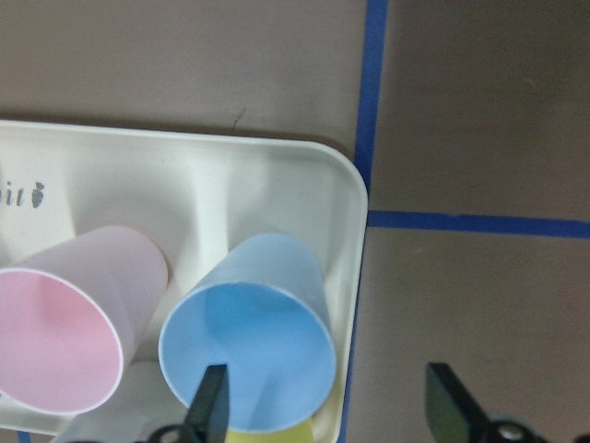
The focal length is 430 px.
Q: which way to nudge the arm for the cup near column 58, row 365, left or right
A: Left.
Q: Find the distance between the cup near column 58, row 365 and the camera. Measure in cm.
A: About 19.9 centimetres.
